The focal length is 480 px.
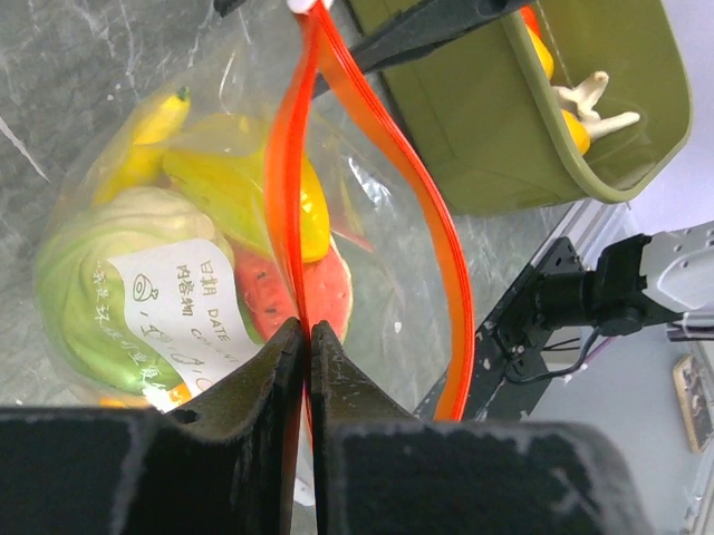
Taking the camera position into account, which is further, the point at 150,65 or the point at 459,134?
the point at 459,134

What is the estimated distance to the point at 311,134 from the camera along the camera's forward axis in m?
0.425

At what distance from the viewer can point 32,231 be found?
289 mm

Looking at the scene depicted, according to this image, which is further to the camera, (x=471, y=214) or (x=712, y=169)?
(x=712, y=169)

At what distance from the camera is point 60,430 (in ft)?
0.107

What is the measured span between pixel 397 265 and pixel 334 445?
1.439ft

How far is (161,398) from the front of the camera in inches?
7.49

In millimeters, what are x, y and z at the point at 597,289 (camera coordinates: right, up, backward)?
(245, -22, -506)

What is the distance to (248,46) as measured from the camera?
39.9cm

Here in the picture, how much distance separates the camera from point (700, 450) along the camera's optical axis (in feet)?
2.630

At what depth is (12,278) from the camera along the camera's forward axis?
0.280 meters

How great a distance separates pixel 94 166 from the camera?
30.7 cm

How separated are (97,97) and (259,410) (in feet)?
1.079

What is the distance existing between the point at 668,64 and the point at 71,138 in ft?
1.870

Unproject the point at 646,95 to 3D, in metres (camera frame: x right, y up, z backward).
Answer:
(0.314, 0.187, -0.540)

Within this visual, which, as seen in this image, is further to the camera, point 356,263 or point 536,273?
point 536,273

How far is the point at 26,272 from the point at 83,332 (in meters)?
0.143

